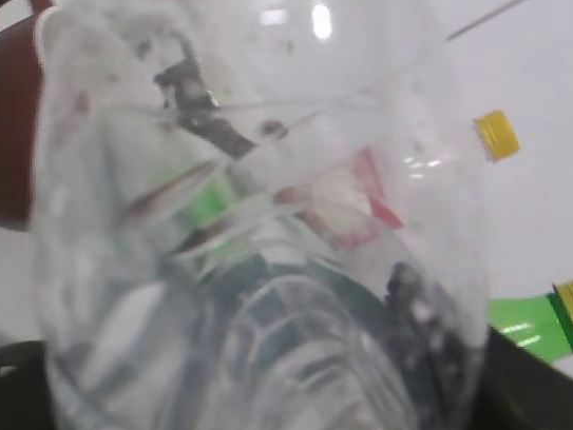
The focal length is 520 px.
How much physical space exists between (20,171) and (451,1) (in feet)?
1.10

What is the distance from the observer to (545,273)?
16.00 inches

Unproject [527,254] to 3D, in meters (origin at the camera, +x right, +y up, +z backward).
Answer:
(0.187, -0.031, -0.407)

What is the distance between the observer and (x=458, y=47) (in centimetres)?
40.2

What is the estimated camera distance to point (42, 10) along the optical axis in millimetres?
231

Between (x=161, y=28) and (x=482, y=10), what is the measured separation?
24.4 centimetres

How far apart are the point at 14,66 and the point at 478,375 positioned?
0.705 feet

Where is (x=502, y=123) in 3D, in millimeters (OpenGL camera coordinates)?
(128, 54, -307)

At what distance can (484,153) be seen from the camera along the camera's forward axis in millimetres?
317

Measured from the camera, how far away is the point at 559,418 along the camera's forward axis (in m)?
0.06

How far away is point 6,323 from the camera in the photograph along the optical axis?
0.23m

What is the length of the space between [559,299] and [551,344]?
0.058ft

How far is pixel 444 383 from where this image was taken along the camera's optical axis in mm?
79

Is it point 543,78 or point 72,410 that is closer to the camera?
point 72,410

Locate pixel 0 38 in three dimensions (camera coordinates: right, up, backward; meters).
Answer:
(-0.123, 0.076, -0.221)

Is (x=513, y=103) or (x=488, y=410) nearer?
(x=488, y=410)

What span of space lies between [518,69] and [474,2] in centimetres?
6.2

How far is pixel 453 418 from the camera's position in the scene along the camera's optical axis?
2.96 inches

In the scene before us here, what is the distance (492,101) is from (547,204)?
90 millimetres

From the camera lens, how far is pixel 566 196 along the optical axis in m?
0.40
